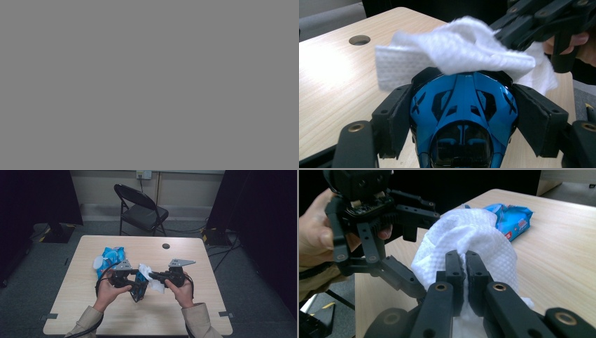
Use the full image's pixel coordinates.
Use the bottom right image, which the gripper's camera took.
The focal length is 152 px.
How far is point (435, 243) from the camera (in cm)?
11.8
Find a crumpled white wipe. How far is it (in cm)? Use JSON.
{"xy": [463, 229], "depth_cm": 11.3}
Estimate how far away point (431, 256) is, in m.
0.105
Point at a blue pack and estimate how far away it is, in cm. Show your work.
Location: (509, 218)
Endpoints: (503, 204), (523, 232)
Apparent size = √((523 - 503)² + (232 - 204)²) = 34 px
Real size ≈ 8.1 cm
Distance from the camera = focal length × real size / apparent size = 152 × 8.1 / 34 = 36.2 cm
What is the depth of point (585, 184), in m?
1.616
